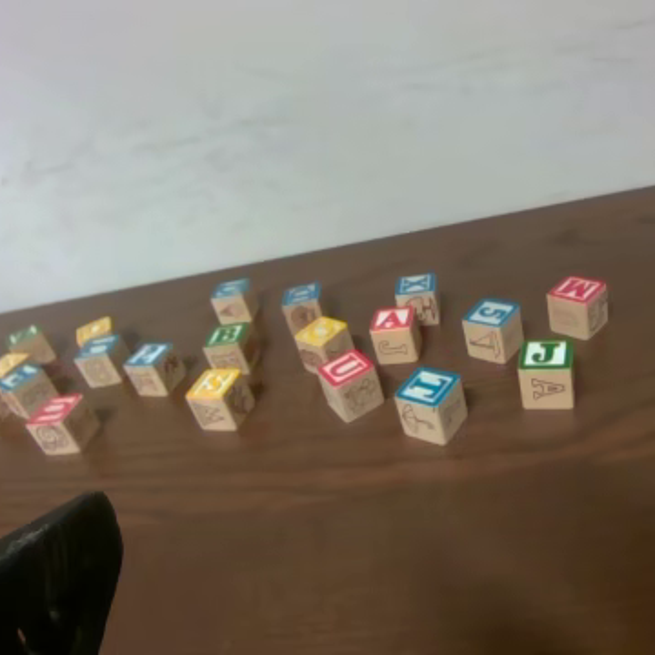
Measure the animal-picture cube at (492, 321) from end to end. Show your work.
Real size ≈ 4.2 cm
Opposite edges: (492, 299), (492, 361)
Size in pixels = 361 - 299 = 62 px
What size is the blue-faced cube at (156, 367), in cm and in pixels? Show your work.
Real size ≈ 4.0 cm
Opposite edges: (136, 388), (173, 351)
Size in pixels = sqrt((173 - 136)^2 + (388 - 351)^2) = 52 px
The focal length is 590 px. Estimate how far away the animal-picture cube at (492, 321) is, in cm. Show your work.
Depth = focal length * real size / size in pixels = 590 * 4.2 / 62 = 40.0 cm
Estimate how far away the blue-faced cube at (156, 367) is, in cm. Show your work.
Depth = focal length * real size / size in pixels = 590 * 4.0 / 52 = 45.4 cm
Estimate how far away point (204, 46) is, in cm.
53.4
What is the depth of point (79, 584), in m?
0.082
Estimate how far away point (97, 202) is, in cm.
61.4
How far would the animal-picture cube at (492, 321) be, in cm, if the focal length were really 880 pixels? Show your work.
Depth = focal length * real size / size in pixels = 880 * 4.2 / 62 = 59.6 cm
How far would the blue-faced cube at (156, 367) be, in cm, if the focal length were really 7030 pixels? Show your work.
Depth = focal length * real size / size in pixels = 7030 * 4.0 / 52 = 540.8 cm
